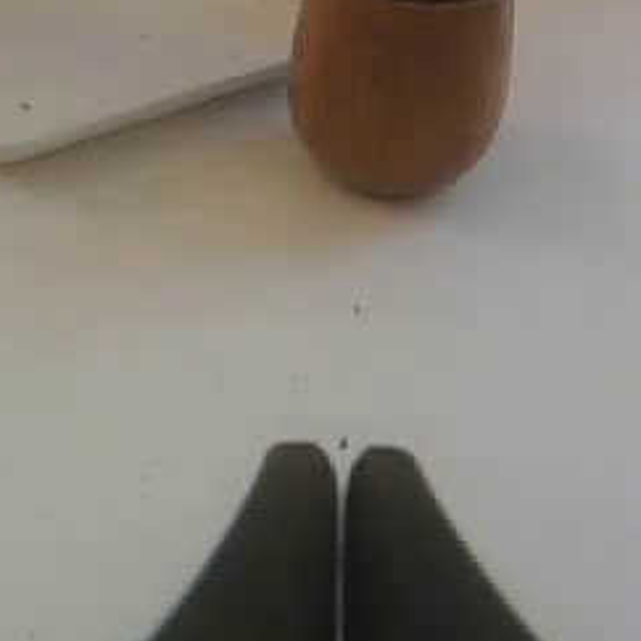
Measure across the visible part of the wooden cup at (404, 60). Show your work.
Real span ≈ 7.1 cm
Endpoints: (293, 50), (508, 71)
Span in pixels = √((508 − 293)² + (71 − 50)²) = 216 px
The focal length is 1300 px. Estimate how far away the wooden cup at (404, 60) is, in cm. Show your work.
Distance from the camera = focal length × real span / span in pixels = 1300 × 7.1 / 216 = 42.7 cm
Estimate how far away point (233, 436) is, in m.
0.35
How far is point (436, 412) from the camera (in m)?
0.36
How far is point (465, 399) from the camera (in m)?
0.37
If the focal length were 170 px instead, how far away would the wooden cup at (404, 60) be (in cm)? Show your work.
Distance from the camera = focal length × real span / span in pixels = 170 × 7.1 / 216 = 5.6 cm
